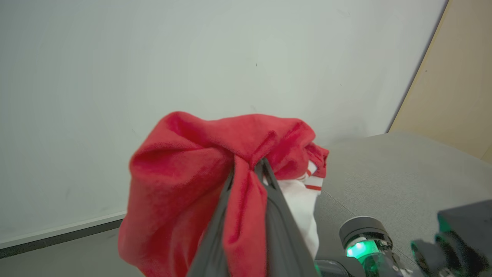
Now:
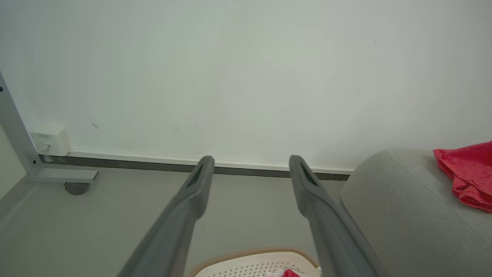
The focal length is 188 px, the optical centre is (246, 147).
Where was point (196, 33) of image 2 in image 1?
[63, 88]
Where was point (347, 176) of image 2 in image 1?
hidden
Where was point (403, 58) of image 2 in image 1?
[282, 77]
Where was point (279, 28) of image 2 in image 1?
[160, 69]
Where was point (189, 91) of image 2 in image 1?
[74, 149]
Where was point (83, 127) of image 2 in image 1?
out of view
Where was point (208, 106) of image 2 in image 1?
[103, 159]
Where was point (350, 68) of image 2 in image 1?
[241, 93]
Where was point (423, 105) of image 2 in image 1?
[309, 109]
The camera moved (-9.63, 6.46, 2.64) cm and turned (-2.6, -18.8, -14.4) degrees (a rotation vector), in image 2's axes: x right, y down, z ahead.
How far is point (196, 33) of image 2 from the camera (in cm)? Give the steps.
Same point in image 1: (63, 88)
Lens distortion: too large to triangulate
Estimated depth ≈ 51.6 cm
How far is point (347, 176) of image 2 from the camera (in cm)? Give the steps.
Same point in image 1: hidden, so can't triangulate
Estimated depth ≈ 90.9 cm
